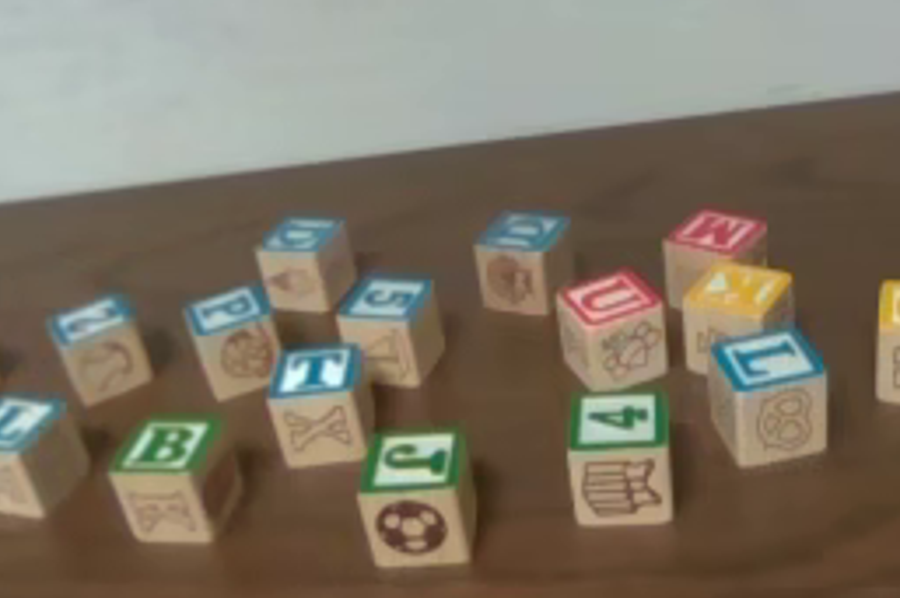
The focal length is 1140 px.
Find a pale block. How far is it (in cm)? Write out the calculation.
Location: (390, 316)
Opposite edges: (390, 278), (390, 382)
Size in the image = 382 - 278 = 104 px
Actual size ~ 4.0 cm
Depth = focal length * actual size / size in the image = 1140 * 4.0 / 104 = 43.8 cm
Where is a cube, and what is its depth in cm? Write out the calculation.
Location: (180, 484)
Opposite edges: (110, 480), (239, 480)
Size in the image = 239 - 110 = 129 px
Actual size ~ 4.1 cm
Depth = focal length * actual size / size in the image = 1140 * 4.1 / 129 = 36.2 cm
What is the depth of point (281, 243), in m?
0.479
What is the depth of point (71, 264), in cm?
57.0
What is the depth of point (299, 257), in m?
0.474
